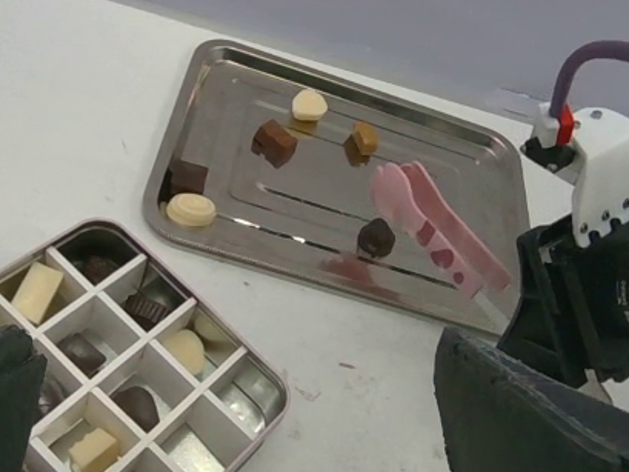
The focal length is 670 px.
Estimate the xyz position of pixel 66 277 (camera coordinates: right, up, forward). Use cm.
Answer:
(-15.7, -2.6, 40.8)

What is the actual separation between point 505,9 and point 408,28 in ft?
0.323

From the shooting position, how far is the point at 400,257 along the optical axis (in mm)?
581

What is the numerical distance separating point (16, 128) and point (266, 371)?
11.63 inches

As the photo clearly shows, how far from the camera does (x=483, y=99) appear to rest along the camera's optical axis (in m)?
0.786

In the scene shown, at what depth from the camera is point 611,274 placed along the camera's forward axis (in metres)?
0.381

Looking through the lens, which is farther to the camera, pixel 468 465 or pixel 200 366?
pixel 200 366

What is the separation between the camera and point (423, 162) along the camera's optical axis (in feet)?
2.203

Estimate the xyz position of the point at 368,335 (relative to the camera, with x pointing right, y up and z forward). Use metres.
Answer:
(0.040, -0.078, 0.521)

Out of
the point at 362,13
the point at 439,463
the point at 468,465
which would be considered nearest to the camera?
the point at 468,465

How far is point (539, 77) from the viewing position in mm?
776

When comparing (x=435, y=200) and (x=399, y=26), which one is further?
(x=399, y=26)

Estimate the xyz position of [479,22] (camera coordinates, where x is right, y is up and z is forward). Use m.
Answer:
(0.171, 0.224, 0.727)

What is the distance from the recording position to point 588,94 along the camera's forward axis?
0.791m

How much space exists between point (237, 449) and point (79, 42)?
41.7 centimetres

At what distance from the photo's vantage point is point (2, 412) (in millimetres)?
120

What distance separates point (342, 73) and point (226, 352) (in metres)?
0.398

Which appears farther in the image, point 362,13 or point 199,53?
point 362,13

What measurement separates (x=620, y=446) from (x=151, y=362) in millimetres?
347

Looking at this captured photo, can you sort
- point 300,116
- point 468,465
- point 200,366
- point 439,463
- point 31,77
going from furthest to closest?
point 300,116, point 31,77, point 439,463, point 200,366, point 468,465

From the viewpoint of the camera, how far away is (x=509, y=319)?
48.5 cm

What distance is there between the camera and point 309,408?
0.465 m

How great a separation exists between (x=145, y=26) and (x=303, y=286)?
32.1 cm
